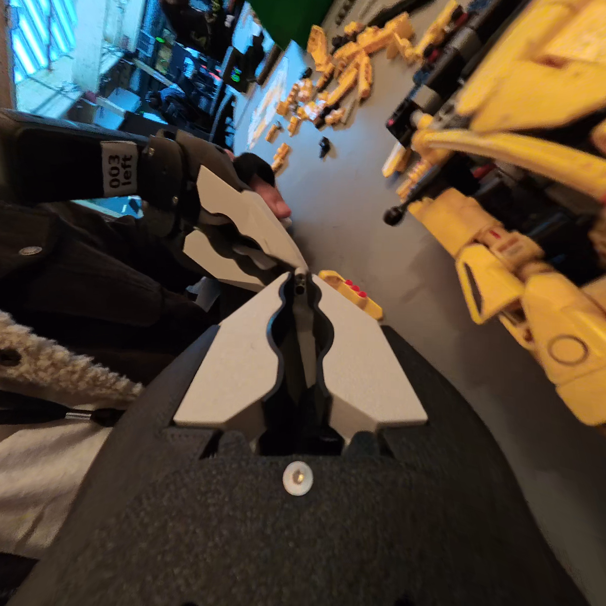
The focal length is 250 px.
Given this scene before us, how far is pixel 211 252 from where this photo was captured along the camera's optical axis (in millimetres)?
186

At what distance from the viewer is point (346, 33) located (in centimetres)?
26.7

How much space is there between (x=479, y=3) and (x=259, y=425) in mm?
205

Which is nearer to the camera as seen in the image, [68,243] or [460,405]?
[460,405]

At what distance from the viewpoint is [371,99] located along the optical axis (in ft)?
0.699

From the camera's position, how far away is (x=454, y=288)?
12.0 cm

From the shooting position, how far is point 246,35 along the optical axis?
3.120 feet

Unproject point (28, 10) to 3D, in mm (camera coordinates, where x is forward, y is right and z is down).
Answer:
(3853, -4154, -4436)

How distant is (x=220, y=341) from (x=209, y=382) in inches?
0.68

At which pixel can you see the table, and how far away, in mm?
(357, 183), 199 mm

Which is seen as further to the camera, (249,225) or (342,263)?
(342,263)

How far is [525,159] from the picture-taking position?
50 mm

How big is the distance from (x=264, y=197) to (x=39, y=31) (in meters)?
7.128

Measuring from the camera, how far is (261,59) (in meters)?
0.563

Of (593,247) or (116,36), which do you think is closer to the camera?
(593,247)

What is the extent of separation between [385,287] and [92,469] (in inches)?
5.63

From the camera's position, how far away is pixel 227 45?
224.6 centimetres

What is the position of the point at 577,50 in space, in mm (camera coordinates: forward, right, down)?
(48, 51, -47)
